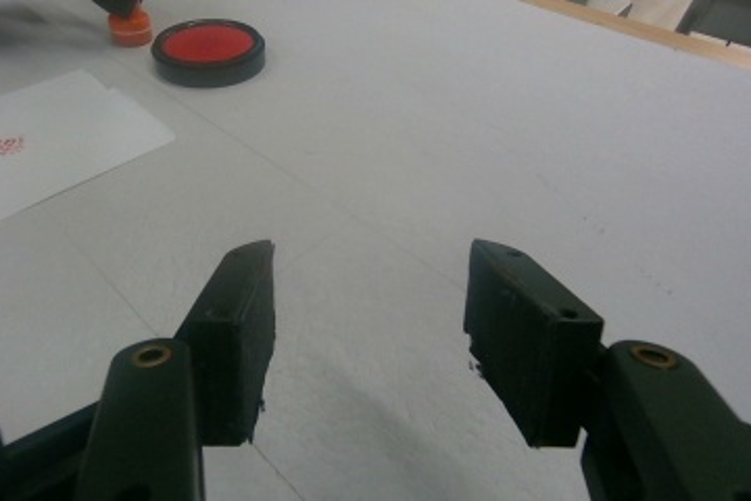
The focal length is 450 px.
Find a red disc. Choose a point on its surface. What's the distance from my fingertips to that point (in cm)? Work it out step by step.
Where the fingertips would meet: at (366, 284), depth ≈ 11.2 cm
Red disc: at (213, 42), depth ≈ 27.9 cm
Forward = object depth - fingertip depth = 27.9 - 11.2 = 16.7 cm
Right of the fingertips ≈ -8.1 cm
Down from the fingertips ≈ -13.7 cm
Distance = √(forward² + right² + down²) = √(16.7² + (-8.1)² + (-13.7)²) = 23.1 cm
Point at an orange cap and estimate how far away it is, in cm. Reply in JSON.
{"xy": [130, 28], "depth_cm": 28.9}
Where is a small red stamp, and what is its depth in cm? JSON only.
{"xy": [7, 147], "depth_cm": 22.1}
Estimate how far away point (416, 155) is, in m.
0.23
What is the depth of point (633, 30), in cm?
39.0
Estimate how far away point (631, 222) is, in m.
0.20
